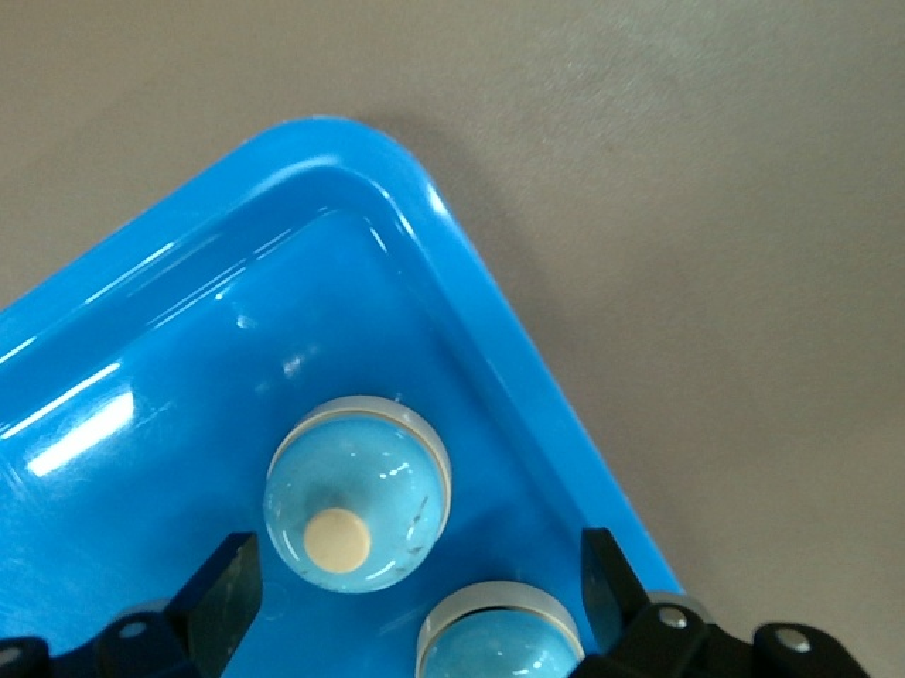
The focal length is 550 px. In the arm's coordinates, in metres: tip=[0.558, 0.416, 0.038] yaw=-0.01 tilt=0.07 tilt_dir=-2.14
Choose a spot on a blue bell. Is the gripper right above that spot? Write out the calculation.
Blue bell: at (361, 490)
Spot straight below the gripper: (421, 527)
Error right in the image ≈ -0.017 m
Error up in the image ≈ 0.014 m
Image right, in the arm's axes = (cos(yaw), sin(yaw)) = (cos(-0.01), sin(-0.01)) = (1.000, -0.010)
Image up, in the arm's axes = (-sin(yaw), cos(yaw)) = (0.010, 1.000)
Move = error right × image right + error up × image up = -0.017 × (1.000, -0.010) + 0.014 × (0.010, 1.000) = (-0.017, 0.014) m
New position = tip + move = (0.558, 0.416) + (-0.017, 0.014) = (0.541, 0.430) m
Distance to move = √((-0.017)² + 0.014²) = 0.022 m
Lined up (within 0.02 m)? 0.022 ≥ 0.02, so no
